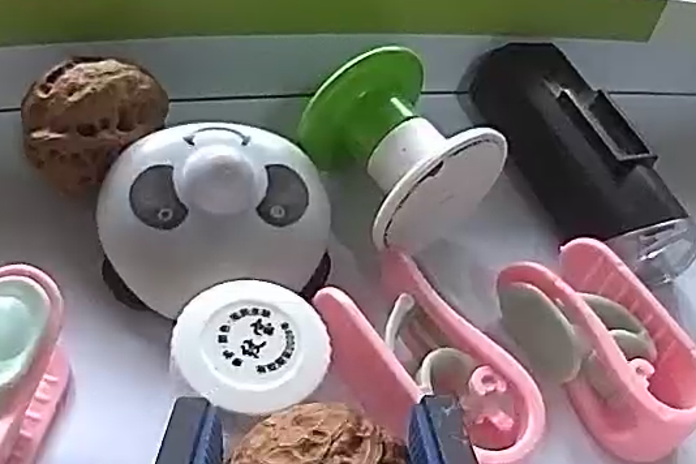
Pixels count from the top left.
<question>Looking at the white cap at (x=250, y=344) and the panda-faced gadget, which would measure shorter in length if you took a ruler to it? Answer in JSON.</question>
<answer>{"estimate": "white cap"}</answer>
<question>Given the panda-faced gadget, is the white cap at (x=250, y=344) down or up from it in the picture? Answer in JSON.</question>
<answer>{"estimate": "down"}</answer>
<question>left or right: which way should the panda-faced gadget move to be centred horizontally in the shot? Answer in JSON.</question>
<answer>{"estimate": "right"}</answer>
